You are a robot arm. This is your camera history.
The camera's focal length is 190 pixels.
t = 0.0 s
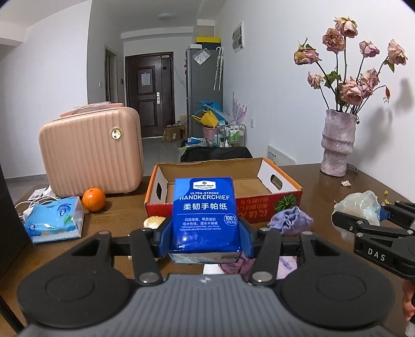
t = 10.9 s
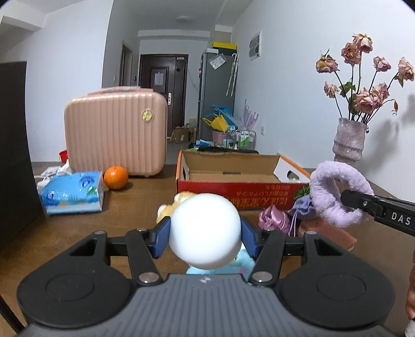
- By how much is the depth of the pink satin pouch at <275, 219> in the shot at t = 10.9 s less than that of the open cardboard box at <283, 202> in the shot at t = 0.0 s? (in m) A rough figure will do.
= 0.10
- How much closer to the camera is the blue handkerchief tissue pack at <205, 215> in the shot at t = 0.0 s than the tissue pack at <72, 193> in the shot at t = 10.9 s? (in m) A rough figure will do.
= 0.18
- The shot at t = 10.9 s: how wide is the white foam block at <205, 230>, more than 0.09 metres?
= No.
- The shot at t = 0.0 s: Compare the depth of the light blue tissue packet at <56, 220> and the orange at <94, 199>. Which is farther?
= orange
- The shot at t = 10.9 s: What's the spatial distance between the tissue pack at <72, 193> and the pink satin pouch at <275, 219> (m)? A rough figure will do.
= 0.38
